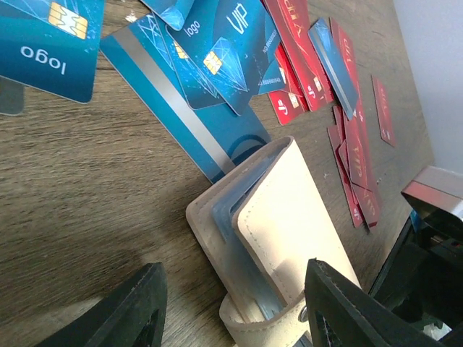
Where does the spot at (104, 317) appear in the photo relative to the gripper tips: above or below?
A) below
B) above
A

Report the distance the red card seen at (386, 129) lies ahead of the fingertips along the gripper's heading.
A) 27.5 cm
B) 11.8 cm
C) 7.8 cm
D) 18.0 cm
A

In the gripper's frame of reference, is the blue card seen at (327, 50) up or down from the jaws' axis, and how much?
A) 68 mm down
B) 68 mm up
B

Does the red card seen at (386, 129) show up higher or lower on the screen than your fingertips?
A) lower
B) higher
B

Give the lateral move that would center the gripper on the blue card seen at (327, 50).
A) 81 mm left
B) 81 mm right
B

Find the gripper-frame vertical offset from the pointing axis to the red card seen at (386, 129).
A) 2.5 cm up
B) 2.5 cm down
B

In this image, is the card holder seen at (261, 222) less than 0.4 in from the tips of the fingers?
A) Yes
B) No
B

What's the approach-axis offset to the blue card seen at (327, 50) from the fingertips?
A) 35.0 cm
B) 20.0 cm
B

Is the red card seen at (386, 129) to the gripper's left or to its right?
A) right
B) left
A

